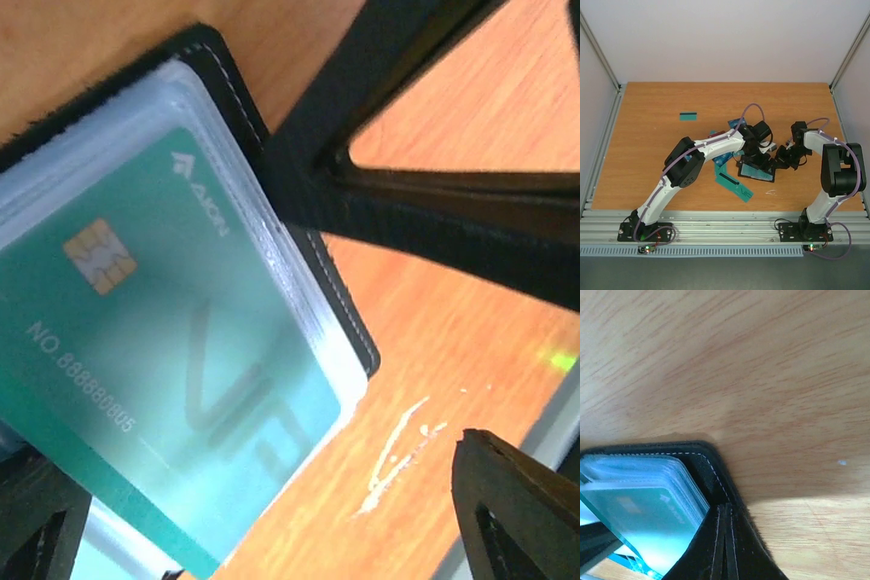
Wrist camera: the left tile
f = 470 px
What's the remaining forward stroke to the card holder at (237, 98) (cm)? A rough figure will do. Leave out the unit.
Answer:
3
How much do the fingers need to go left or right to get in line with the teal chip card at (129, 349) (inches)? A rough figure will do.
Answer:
1 to the left
